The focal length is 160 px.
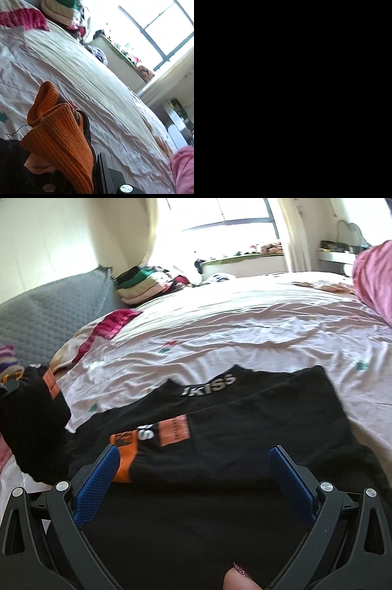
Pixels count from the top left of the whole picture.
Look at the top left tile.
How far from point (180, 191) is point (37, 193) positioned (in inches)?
34.24

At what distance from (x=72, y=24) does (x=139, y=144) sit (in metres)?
1.506

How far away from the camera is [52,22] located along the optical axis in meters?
1.484

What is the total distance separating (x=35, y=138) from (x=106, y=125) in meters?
0.578

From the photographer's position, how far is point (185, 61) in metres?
2.736

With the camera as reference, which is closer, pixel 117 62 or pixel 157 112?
pixel 117 62

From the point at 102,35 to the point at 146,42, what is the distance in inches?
48.73

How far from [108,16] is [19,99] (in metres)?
2.724

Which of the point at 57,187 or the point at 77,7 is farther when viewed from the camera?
the point at 77,7

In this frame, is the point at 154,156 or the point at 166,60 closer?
the point at 154,156

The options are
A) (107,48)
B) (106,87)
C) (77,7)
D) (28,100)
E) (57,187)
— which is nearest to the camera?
(57,187)

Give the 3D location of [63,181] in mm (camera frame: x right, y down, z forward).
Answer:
(-18, 48, 80)

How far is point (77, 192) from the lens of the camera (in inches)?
2.96

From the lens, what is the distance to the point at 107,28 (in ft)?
9.511

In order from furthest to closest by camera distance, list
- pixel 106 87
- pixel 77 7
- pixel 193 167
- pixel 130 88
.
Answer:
pixel 130 88 > pixel 77 7 > pixel 106 87 > pixel 193 167

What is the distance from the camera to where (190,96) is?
313.3 centimetres

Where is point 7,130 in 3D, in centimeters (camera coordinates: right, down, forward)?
(-18.0, 6.2, 27.8)

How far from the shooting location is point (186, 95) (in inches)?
123.90

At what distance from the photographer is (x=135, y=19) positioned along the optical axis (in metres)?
3.179

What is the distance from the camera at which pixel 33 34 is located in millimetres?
822

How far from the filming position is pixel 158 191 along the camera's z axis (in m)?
0.561

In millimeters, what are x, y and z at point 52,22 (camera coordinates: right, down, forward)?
(-435, -767, 1458)

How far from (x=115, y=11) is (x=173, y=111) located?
7.453 feet
